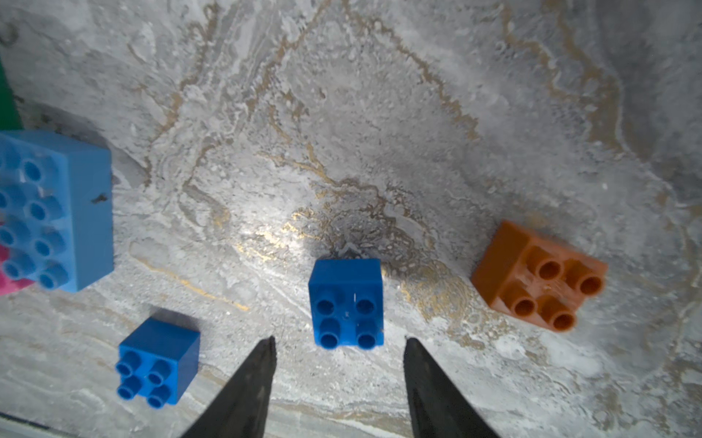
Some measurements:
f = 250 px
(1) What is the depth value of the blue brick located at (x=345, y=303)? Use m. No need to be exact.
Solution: The depth is 0.10 metres.
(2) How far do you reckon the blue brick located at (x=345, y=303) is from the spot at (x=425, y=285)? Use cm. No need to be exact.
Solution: About 5 centimetres, straight-line.
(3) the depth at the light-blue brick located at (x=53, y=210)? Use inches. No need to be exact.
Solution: About 4 inches from the camera.
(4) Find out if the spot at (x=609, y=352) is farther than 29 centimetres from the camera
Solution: No
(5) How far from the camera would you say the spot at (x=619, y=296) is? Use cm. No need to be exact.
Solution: Roughly 12 centimetres.
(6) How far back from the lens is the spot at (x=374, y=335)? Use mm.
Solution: I'd estimate 100 millimetres.
